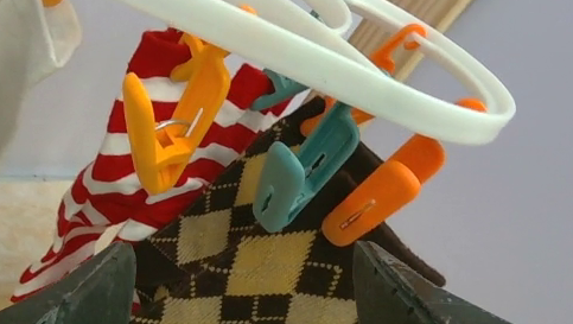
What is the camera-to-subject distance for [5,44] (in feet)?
0.812

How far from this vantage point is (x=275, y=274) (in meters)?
0.233

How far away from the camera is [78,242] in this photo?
0.997ft

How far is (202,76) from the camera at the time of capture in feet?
0.561

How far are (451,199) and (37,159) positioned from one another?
0.648m

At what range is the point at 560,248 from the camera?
0.768 metres

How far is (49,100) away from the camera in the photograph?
0.599m

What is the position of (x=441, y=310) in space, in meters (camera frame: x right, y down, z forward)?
(0.027, 0.027, 0.093)

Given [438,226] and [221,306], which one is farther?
[438,226]

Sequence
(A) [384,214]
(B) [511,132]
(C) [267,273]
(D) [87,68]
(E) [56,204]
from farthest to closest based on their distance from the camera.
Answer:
1. (B) [511,132]
2. (E) [56,204]
3. (D) [87,68]
4. (C) [267,273]
5. (A) [384,214]

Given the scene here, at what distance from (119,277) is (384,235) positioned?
116mm

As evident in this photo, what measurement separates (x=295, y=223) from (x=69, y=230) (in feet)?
0.529

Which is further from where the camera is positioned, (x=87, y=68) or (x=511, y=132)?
(x=511, y=132)

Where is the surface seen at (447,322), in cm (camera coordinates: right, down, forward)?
(2.6, 2.7, 8.6)

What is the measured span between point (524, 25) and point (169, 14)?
805mm

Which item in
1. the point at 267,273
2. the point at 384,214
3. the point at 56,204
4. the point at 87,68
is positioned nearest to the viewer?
the point at 384,214

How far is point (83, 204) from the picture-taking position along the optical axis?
11.54 inches

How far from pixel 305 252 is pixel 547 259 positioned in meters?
0.676

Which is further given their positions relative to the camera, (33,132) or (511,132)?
(511,132)

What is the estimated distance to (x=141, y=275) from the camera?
263mm

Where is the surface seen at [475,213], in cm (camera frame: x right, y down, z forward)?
(30.2, 8.4, 85.2)

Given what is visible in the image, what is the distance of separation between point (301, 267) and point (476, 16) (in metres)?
0.745

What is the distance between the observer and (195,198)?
269mm
